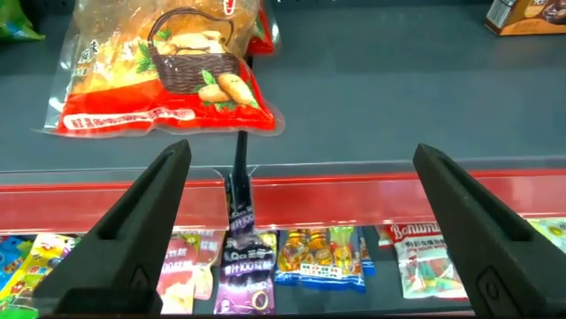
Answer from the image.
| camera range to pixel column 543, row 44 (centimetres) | 32 |
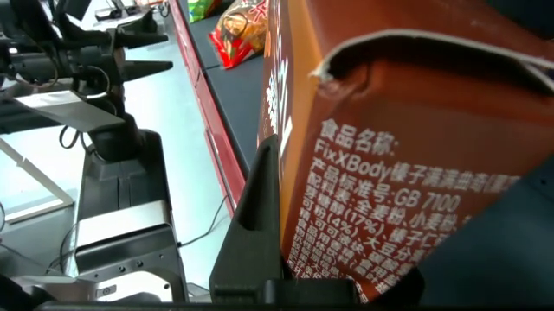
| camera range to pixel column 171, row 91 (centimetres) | 212 |
